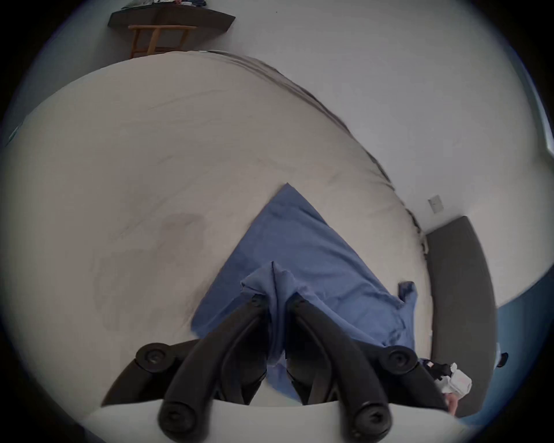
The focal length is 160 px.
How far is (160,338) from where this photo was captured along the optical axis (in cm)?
10.5

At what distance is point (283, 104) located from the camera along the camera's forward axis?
1.555 ft

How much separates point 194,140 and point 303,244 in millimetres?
243

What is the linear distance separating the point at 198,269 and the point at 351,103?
1.10 m

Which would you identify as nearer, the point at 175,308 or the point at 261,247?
the point at 175,308

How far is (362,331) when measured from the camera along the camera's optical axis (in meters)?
0.25

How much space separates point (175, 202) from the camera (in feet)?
0.56

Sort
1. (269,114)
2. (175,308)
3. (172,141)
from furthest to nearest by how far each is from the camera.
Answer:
(269,114) > (172,141) > (175,308)

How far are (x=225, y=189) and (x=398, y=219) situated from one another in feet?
2.77

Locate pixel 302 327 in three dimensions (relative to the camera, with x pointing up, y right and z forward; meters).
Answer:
(-0.052, 0.012, 0.070)

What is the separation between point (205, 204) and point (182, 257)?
2.84 inches

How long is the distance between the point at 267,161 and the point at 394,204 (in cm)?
83.0

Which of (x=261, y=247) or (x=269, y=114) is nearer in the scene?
(x=261, y=247)

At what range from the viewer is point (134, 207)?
0.457 ft

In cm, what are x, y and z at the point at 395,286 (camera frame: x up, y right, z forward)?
(-20.1, 37.0, 40.1)

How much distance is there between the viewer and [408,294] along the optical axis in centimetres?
38.7

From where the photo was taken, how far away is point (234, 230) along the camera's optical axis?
0.659ft

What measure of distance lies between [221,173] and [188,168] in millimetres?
49

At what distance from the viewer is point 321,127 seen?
1.867 feet

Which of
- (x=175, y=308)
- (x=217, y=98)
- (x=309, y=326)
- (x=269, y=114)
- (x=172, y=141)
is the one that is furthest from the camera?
(x=269, y=114)

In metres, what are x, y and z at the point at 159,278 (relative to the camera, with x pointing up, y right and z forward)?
(-0.057, -0.118, 0.131)

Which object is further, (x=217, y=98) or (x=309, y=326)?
(x=217, y=98)

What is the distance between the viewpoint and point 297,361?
0.230ft
